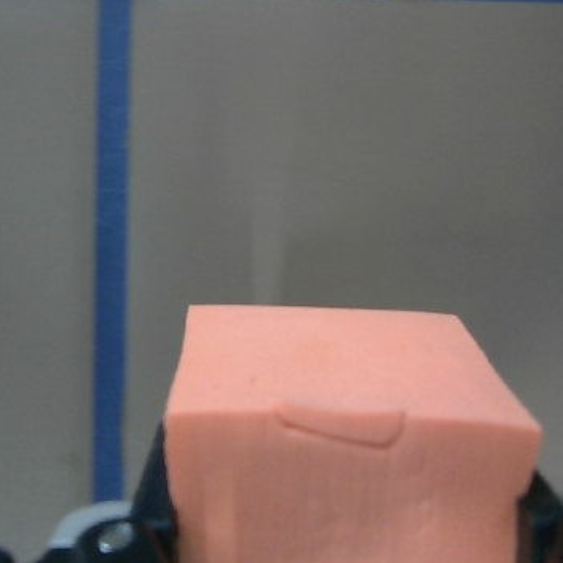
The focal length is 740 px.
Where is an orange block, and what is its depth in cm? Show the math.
Position in the image: (342, 437)
Edge pixels: (166, 437), (539, 437)
Size in the image = 539 − 166 = 373 px
Real size ≈ 6.0 cm
Depth = focal length × real size ÷ size in the image = 740 × 6.0 ÷ 373 = 11.9 cm
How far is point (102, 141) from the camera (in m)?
0.221
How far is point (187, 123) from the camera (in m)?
0.220
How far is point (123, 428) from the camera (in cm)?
22.3
